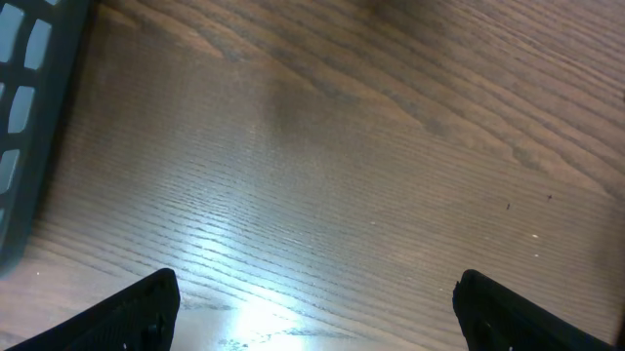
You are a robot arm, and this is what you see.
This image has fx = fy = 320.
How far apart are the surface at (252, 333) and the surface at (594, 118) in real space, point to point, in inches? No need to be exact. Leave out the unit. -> 13
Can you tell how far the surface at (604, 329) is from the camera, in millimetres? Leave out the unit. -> 291
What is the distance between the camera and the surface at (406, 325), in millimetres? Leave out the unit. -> 270
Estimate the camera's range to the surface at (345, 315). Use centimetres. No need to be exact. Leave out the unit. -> 26
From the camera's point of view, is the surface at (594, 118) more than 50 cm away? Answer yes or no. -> No.
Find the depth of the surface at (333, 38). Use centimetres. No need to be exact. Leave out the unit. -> 23
